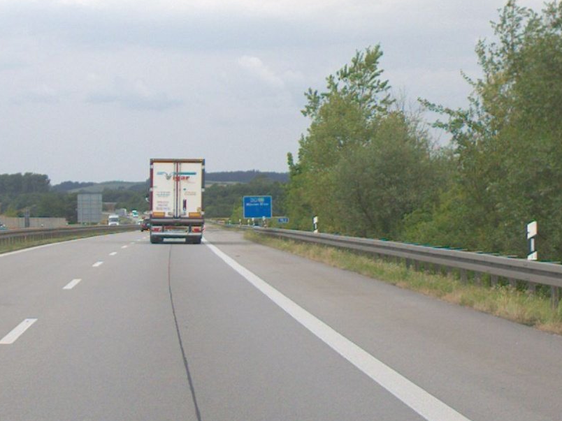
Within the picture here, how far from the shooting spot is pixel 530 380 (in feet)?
69.0

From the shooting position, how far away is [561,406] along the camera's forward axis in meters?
18.2

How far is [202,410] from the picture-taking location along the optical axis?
1772cm

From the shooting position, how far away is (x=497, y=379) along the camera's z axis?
21103 millimetres

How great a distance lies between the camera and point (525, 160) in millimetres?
54073
